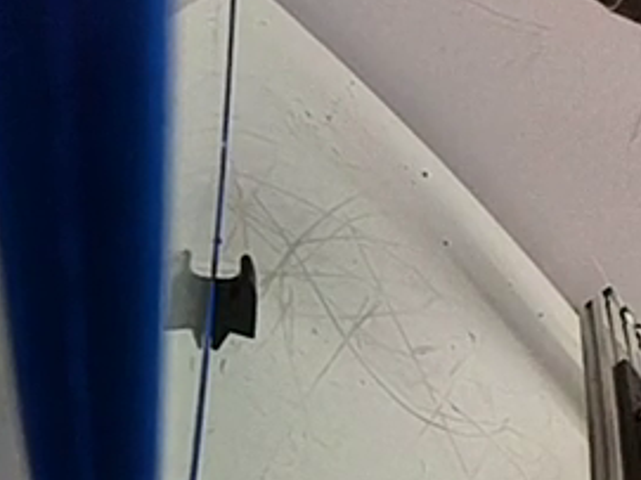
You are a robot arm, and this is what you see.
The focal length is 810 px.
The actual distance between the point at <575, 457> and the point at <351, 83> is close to three hundred forty-three millimetres.
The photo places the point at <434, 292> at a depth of five hundred eight millimetres.
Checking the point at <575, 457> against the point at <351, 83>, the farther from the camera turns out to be the point at <351, 83>.
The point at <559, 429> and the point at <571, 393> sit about sixty-four millimetres from each other.
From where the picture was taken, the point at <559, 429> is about five hundred twenty-four millimetres away.
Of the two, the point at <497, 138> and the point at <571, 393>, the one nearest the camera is the point at <571, 393>.
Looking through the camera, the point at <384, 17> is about six hundred ninety-three millimetres away.
